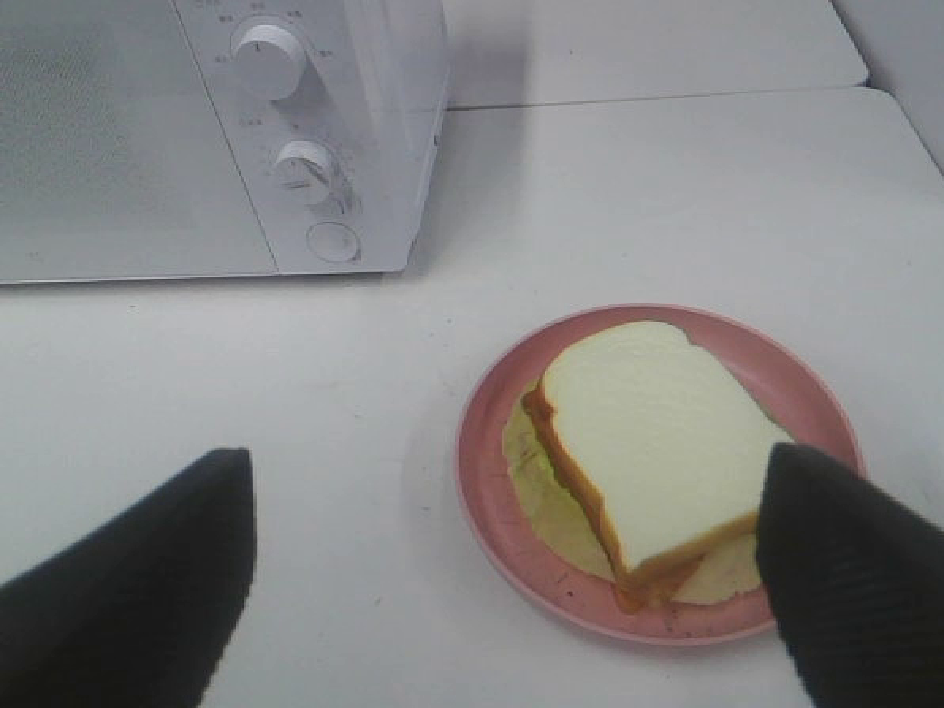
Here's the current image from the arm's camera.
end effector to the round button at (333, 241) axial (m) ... 0.42
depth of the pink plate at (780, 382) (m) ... 0.46
